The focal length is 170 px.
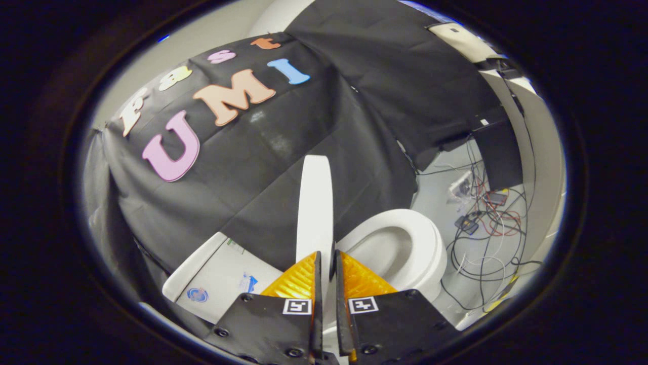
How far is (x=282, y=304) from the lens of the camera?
0.202 feet

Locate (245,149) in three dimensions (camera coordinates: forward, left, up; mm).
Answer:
(619, 348, 191)

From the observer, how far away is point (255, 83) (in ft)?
1.995

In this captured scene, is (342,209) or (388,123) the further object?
(388,123)

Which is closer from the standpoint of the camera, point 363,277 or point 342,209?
point 363,277

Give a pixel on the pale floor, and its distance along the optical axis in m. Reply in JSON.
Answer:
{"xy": [435, 203], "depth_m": 0.843}

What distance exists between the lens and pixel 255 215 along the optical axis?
0.638 metres

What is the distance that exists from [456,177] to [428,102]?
0.576m

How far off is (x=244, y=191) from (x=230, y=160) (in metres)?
0.160

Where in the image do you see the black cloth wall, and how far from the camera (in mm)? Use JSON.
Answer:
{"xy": [284, 167], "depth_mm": 705}

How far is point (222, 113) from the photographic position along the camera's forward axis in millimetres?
544

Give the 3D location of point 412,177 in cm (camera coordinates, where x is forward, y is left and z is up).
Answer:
(113.0, -63.3, 10.4)

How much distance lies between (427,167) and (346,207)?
0.837m

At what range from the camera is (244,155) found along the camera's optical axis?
0.620 m

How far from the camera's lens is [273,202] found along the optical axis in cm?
67.5

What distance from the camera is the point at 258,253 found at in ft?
2.050

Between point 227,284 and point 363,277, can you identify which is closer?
point 363,277

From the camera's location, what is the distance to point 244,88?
1.908ft

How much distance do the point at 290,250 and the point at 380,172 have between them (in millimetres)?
703
